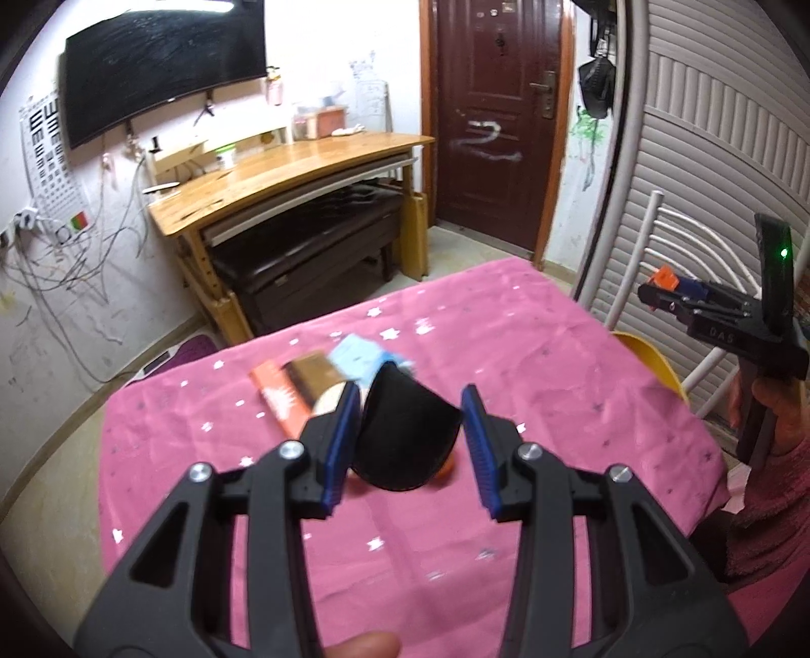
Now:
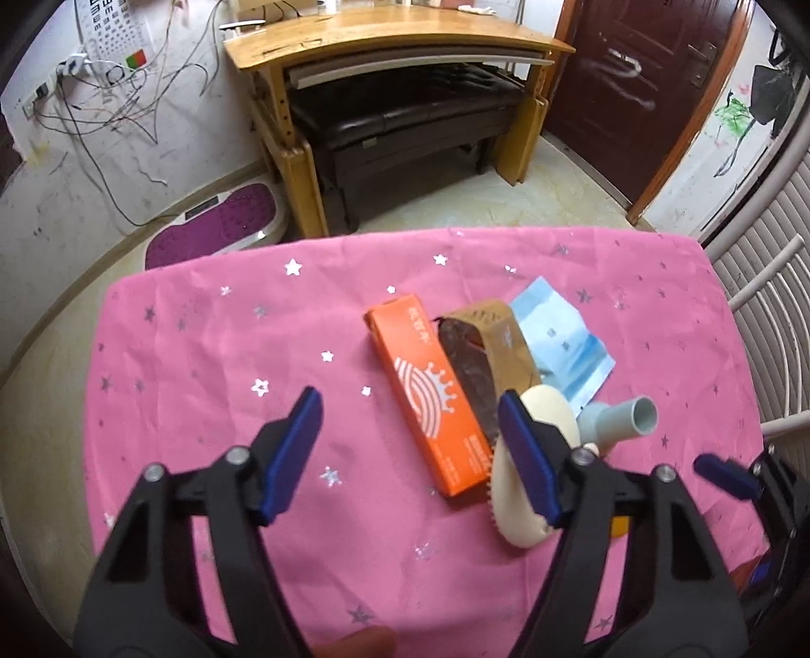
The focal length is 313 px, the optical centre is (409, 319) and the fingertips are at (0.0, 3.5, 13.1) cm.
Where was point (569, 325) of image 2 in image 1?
[370, 352]
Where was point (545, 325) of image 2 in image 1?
[353, 356]
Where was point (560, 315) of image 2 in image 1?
[364, 348]
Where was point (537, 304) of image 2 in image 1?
[348, 348]
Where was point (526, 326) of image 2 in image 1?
[340, 361]
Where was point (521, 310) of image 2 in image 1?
[337, 354]
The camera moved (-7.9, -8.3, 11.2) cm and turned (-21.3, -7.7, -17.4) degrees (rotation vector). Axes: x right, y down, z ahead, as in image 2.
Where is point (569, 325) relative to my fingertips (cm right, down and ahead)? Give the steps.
In image 1: (370, 352)
Lens distortion: too large to triangulate
Depth by eye ≈ 16.0 cm
Right of the camera ≈ 9.0 cm
Down from the camera ≈ 0.3 cm
From the fingertips = (right, down, depth) - fingertips = (9.0, 0.3, 16.0) - (0.0, 3.5, 13.1) = (9.0, -3.2, 2.9) cm
Between the fingers? no
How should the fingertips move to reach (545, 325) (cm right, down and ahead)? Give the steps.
In image 1: (353, 356)
Lens distortion: too large to triangulate
Depth by eye ≈ 16.1 cm
Right of the camera ≈ 7.5 cm
Down from the camera ≈ 0.3 cm
From the fingertips = (right, down, depth) - fingertips = (7.5, 0.3, 16.1) - (0.0, 3.5, 13.1) = (7.5, -3.2, 3.0) cm
Between the fingers? no
